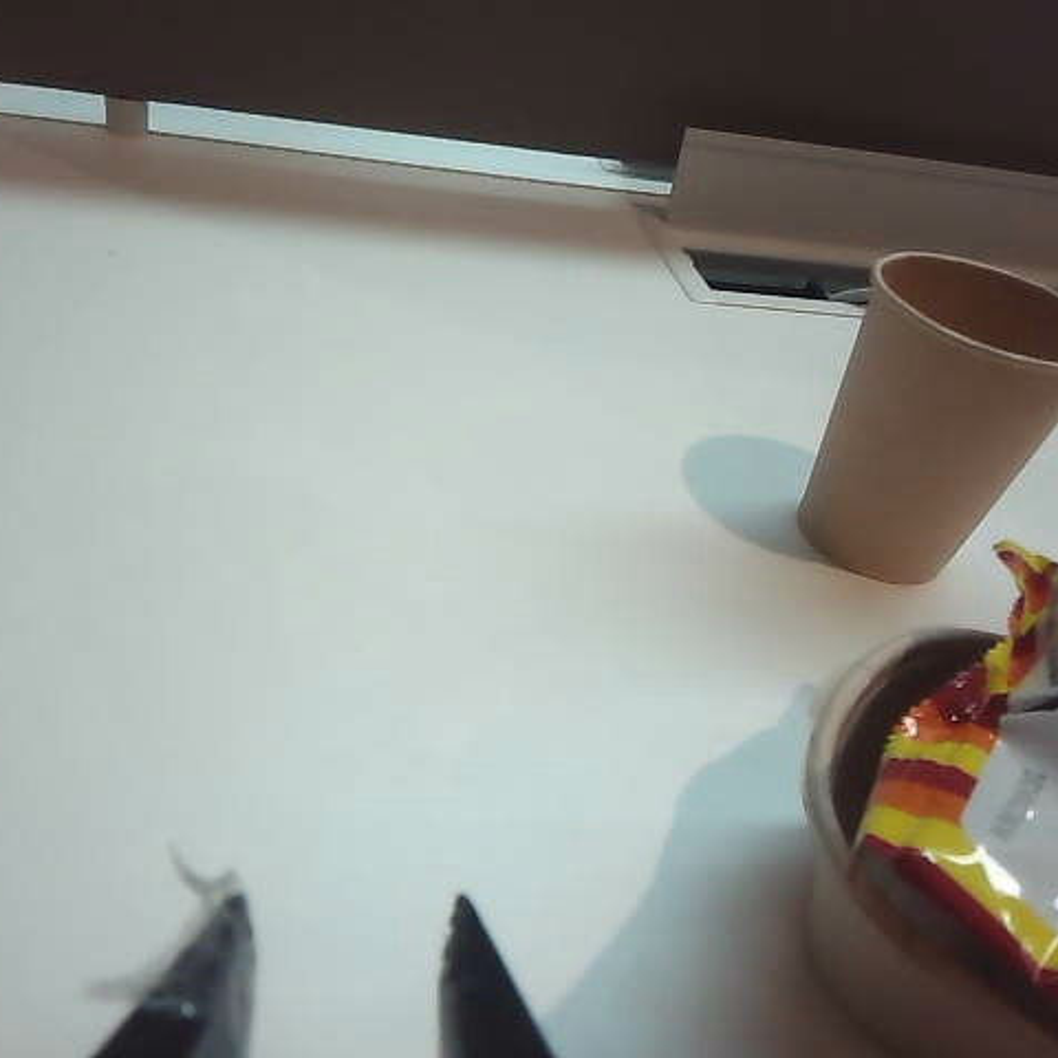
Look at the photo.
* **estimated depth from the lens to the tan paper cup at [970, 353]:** 0.289 m
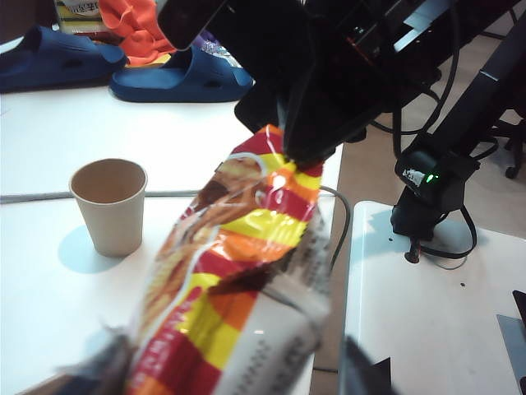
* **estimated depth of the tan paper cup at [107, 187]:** 0.422 m
